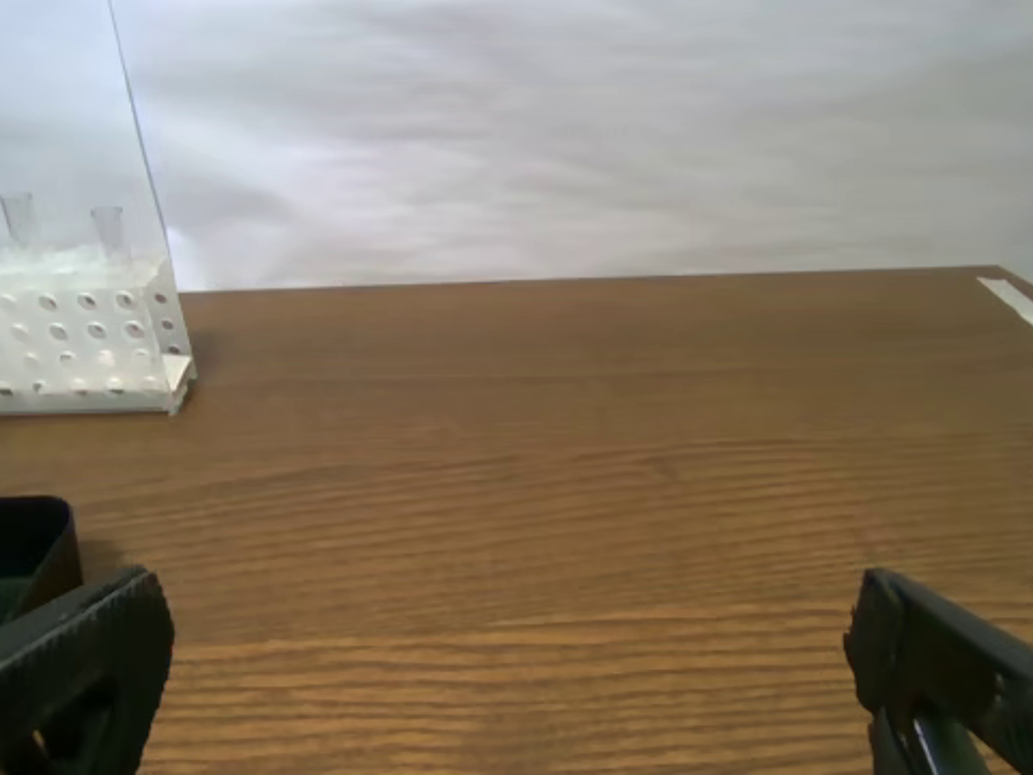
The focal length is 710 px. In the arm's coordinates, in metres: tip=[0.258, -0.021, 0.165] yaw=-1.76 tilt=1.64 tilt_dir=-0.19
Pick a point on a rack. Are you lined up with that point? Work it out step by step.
Rack: at (16, 343)
Spot straight below the gripper: below the image
Error right in the image ≈ -0.310 m
Error up in the image ≈ 0.282 m
Image right, in the arm's axes = (cos(yaw), sin(yaw)) = (cos(-1.76), sin(-1.76)) = (-0.188, -0.982)
Image up, in the arm's axes = (-sin(yaw), cos(yaw)) = (0.982, -0.188)
Move = error right × image right + error up × image up = -0.310 × (-0.188, -0.982) + 0.282 × (0.982, -0.188) = (0.335, 0.251) m
Target = tip + move = (0.258, -0.021) + (0.335, 0.251) = (0.593, 0.230) m
Length of the move = √(0.335² + 0.251²) = 0.419 m
Lined up (within 0.02 m)? 0.419 ≥ 0.02, so no
